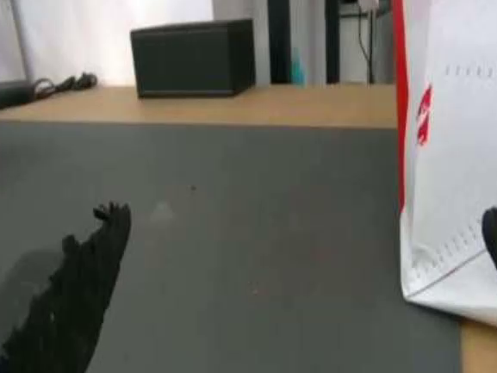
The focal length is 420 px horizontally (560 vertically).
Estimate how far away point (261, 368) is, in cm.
22.2
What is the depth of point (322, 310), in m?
0.26
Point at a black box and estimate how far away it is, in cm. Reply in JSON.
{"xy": [204, 59], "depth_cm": 74.3}
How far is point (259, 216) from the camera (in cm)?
36.8
